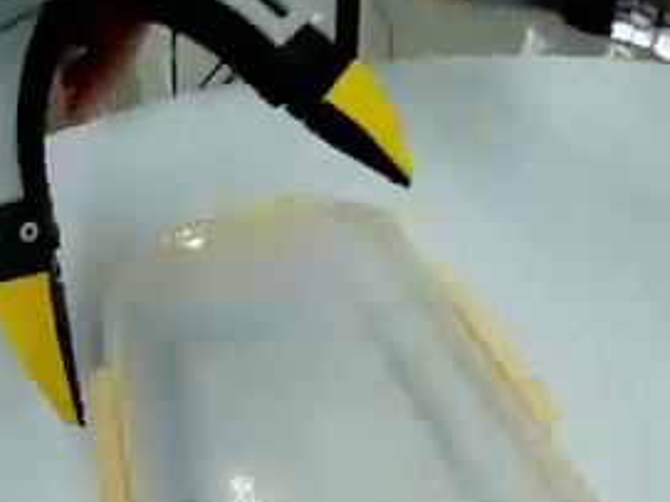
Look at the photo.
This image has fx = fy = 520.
**Measure how far the spot at column 43, row 463 and the spot at column 520, row 60 are from each other. (Unit: inches)**
Around 25.3 inches

**I'm trying to figure out if the spot at column 28, row 349 or the spot at column 520, row 60 is closer to the camera. Which?**
The spot at column 28, row 349

**How far is the spot at column 315, row 293 from where the picture was taken, in inches?**
Around 10.6 inches

**Which is closer: the spot at column 283, row 317, the spot at column 525, row 1?**
The spot at column 283, row 317

**What's the length of the vector from the spot at column 315, row 293 to the spot at column 283, row 317, in inches?**
Around 0.9 inches

**Camera-to-spot at column 43, row 463 range, in inches?**
Around 7.5 inches

